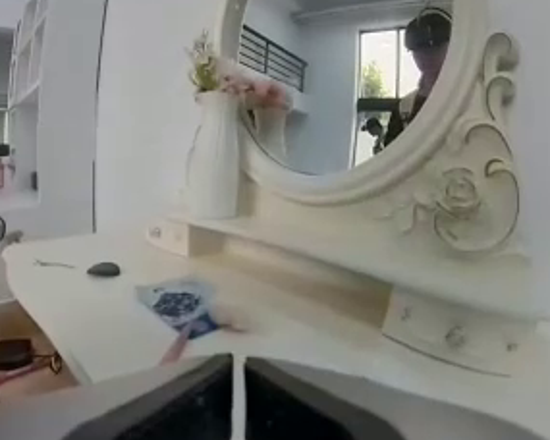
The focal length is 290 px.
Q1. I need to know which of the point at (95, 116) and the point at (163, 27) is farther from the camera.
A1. the point at (95, 116)

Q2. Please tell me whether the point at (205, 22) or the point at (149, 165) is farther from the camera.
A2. the point at (149, 165)

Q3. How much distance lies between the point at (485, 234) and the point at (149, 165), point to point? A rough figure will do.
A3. 849 millimetres

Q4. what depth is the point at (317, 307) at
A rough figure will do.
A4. 420 millimetres

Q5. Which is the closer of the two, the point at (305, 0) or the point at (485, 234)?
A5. the point at (485, 234)

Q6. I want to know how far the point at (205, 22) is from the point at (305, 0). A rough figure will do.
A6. 271 millimetres

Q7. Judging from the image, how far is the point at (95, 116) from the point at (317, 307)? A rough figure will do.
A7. 1208 millimetres

